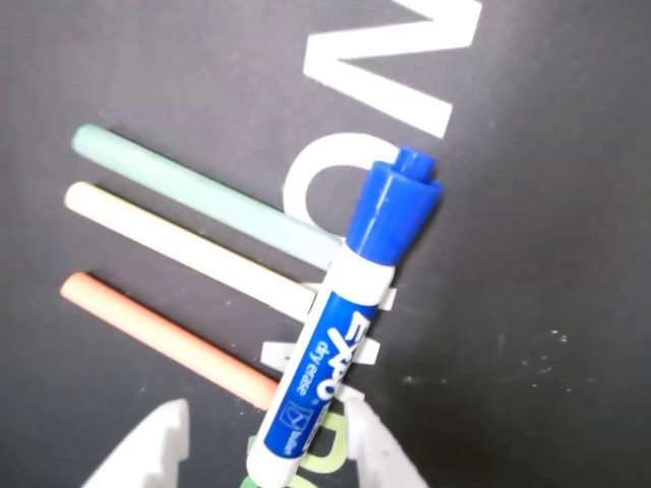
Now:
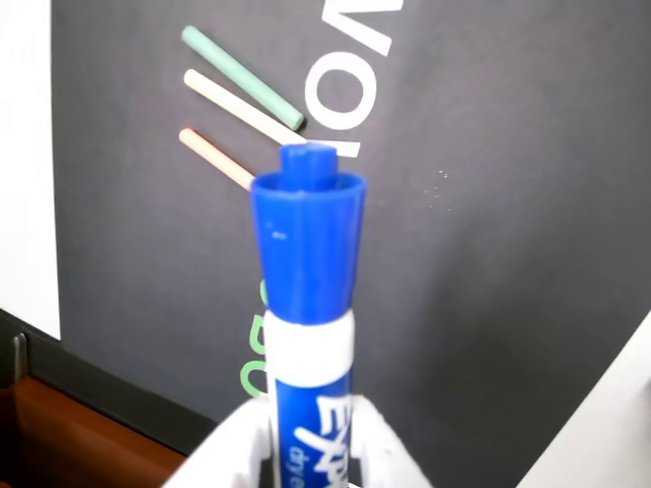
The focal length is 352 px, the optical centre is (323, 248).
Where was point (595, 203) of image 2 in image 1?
out of view
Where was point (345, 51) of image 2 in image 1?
[356, 131]
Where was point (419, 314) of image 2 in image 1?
out of view
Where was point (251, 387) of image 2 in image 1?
out of view
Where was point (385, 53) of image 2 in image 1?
[438, 132]
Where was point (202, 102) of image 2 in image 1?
[95, 226]
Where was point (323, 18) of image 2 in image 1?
[308, 73]
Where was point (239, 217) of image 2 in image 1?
[188, 398]
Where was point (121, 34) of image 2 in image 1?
out of view
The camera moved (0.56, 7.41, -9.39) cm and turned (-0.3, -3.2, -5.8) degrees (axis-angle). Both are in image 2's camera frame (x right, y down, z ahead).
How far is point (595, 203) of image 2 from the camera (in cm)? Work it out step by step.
Same point in image 1: out of view, so can't triangulate
Depth ≈ 18.1 cm
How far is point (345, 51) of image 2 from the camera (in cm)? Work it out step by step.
Same point in image 1: (356, 131)
Lens distortion: small
With the camera's turn undone = (356, 131) rotated by (0.3, 3.2, 5.8) degrees = (388, 133)
Shift in y = 133 − 51 = 82 px
Pixels from centre = 133 − 248 = -115 px
Depth = (focal length × move down − pixels from centre × move ahead) / shift = (352 × 7.41 − (-115) × (-9.39)) / 82 = (2608.32 − 1079.85) / 82 = 1528.47 / 82 = 18.6 cm
